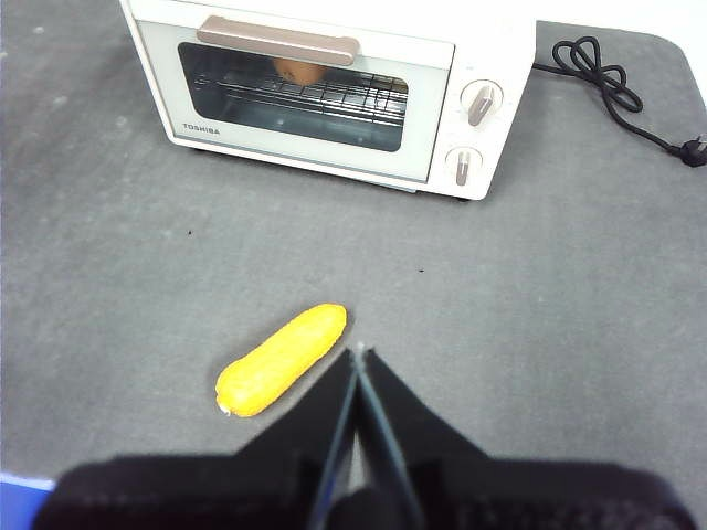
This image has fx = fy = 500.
Input: How far is it from pixel (336, 478) over to the bumpy yellow corn cob at (280, 359) (inches)?
Output: 12.9 inches
Input: How far is it from pixel (6, 256) over to pixel (551, 149) (inches)?
Output: 24.6 inches
Input: How far is it from pixel (62, 134) over to pixel (465, 57) (inches)?
Output: 19.1 inches
Input: How far is it from pixel (380, 467) over to pixel (639, 341) (inches)?
Output: 18.5 inches
Input: Work out how far pixel (551, 149) is from the camera's viewpoint. I need it in inches.
Output: 25.0 inches
Input: what depth is pixel (6, 256) at
I need it in inches.
Output: 19.6 inches
Input: Pixel (62, 134) or the bumpy yellow corn cob at (280, 359): which one is nearer the camera?
Output: The bumpy yellow corn cob at (280, 359)
